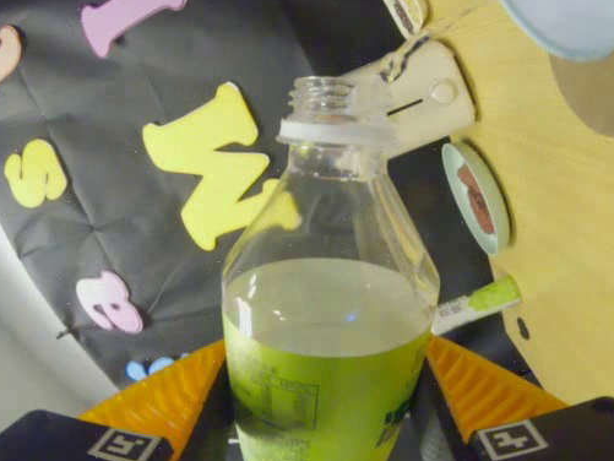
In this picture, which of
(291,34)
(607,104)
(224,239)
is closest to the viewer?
(607,104)

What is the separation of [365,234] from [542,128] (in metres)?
0.371

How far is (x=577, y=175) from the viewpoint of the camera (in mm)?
321

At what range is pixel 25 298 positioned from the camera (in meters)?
1.129

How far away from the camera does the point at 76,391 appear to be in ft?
4.495

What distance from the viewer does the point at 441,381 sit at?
10.9 centimetres

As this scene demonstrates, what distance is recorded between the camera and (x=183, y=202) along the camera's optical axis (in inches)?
34.90

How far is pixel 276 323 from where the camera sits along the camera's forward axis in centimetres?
9.7

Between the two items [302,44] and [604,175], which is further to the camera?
[302,44]

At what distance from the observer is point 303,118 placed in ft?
0.319

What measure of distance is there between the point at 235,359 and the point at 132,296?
1.073 meters

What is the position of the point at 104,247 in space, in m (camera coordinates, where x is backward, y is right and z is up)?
(-0.983, -0.550, -0.070)

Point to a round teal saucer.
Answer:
(478,199)

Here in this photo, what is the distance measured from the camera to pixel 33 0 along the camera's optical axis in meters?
0.661

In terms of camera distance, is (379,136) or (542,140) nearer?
(379,136)

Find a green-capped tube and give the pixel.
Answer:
(481,302)

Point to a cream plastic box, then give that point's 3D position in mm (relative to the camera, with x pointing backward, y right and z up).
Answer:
(427, 93), at (-425, 143, 181)

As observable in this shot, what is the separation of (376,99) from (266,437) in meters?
0.122

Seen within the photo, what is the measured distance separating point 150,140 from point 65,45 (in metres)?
0.370

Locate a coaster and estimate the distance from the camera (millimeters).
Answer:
(601, 91), 214 millimeters

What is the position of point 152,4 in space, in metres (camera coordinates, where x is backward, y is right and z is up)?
(-0.655, -0.336, 0.532)
